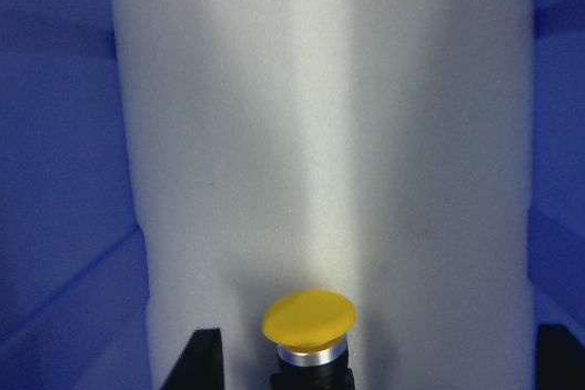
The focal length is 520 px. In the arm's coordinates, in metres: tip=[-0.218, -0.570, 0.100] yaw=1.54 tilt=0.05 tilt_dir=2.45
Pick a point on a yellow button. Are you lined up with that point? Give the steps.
Yellow button: pixel (310, 319)
Where the gripper would land: (360, 270)
Offset right in the image ≈ -0.023 m
Offset up in the image ≈ -0.014 m
Image right, in the arm's axes = (cos(yaw), sin(yaw)) = (cos(1.54), sin(1.54)) = (0.031, 1.000)
Image up, in the arm's axes = (-sin(yaw), cos(yaw)) = (-1.000, 0.031)
Move = offset right × image right + offset up × image up = -0.023 × (0.031, 1.000) + (-0.014) × (-1.000, 0.031) = (0.013, -0.023) m
New position = tip + move = (-0.218, -0.570) + (0.013, -0.023) = (-0.205, -0.593) m
Length of the move = √(0.013² + (-0.023)²) = 0.026 m
Lined up (within 0.02 m)? 0.026 ≥ 0.02, so no
